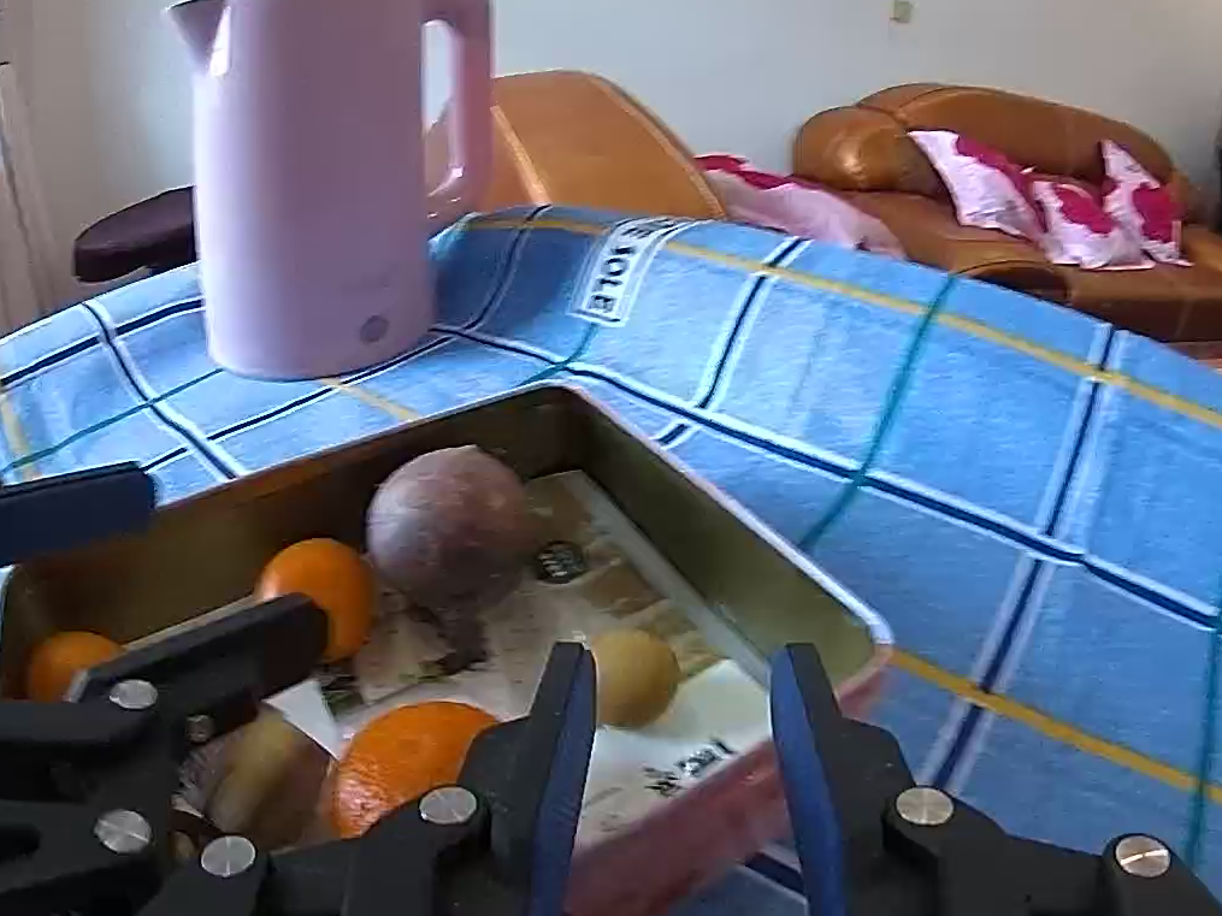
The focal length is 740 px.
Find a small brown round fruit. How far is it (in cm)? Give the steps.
Location: (638, 677)
Endpoints: (634, 629), (643, 726)
Span in the image = √((643 − 634)² + (726 − 629)²) = 97 px
Actual span ≈ 2.6 cm
Depth = focal length × actual span / span in the image = 740 × 2.6 / 97 = 19.8 cm
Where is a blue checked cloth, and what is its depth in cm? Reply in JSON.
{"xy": [1090, 512], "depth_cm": 25.0}
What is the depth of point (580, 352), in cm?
36.2
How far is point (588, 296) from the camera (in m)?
0.370
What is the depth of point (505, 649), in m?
0.205
